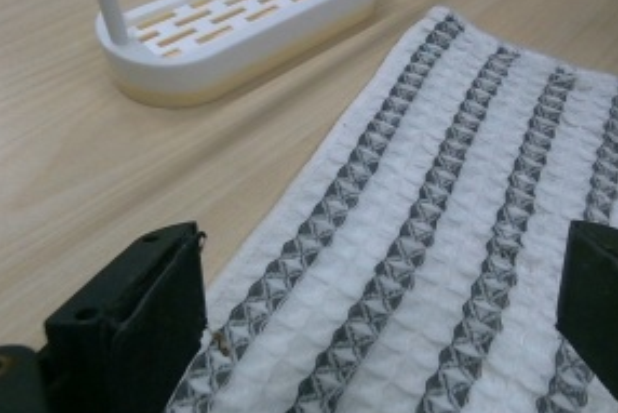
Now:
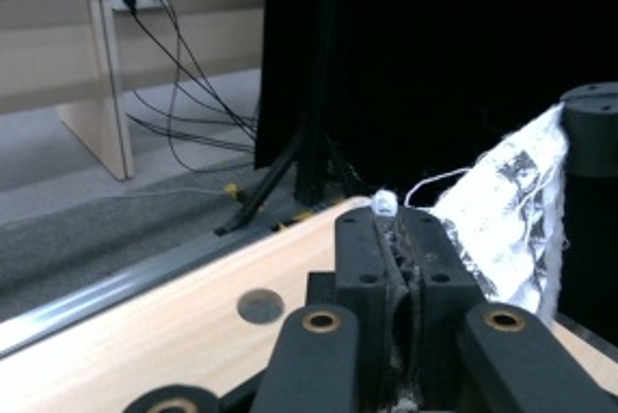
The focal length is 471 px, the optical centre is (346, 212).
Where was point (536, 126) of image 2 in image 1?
moved
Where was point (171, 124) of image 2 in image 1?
out of view
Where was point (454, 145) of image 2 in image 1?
out of view
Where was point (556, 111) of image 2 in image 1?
moved
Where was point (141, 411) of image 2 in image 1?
on the gripper
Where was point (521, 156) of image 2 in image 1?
moved
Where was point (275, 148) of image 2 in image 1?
out of view
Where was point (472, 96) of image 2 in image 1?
out of view
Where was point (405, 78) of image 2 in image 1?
out of view
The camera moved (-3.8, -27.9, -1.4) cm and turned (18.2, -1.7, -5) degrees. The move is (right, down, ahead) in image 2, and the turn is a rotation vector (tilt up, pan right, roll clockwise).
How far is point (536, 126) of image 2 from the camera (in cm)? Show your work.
Same point in image 1: it moved, so can't triangulate
Depth ≈ 15.5 cm
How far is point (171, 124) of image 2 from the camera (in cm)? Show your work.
Same point in image 1: out of view, so can't triangulate
Depth ≈ 196.2 cm
